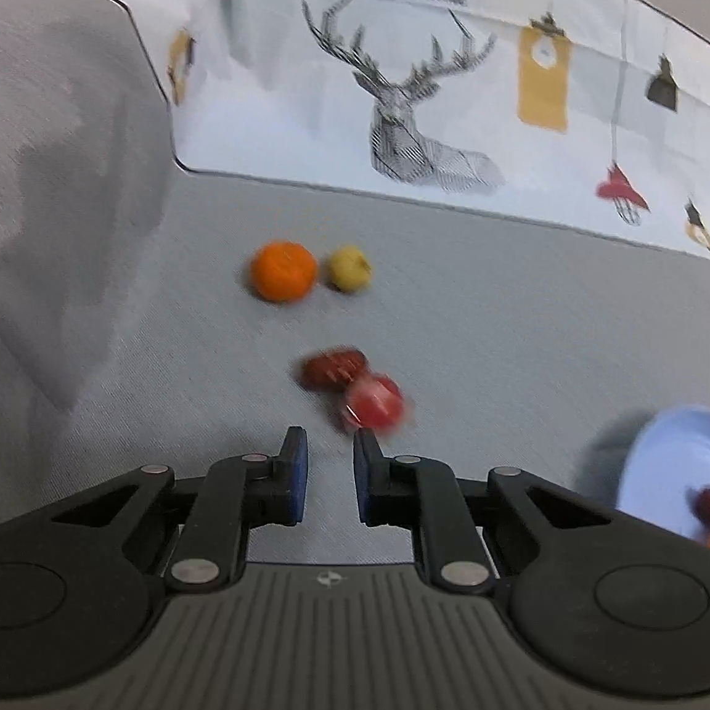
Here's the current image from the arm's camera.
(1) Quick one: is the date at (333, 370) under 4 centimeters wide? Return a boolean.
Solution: true
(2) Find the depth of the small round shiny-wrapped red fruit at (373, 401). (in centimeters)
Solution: 21.1
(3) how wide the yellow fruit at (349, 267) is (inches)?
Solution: 1.1
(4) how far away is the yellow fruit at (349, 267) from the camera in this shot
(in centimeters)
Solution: 26.6
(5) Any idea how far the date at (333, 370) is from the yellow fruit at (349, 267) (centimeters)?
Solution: 7.0
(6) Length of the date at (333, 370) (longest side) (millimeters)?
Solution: 35
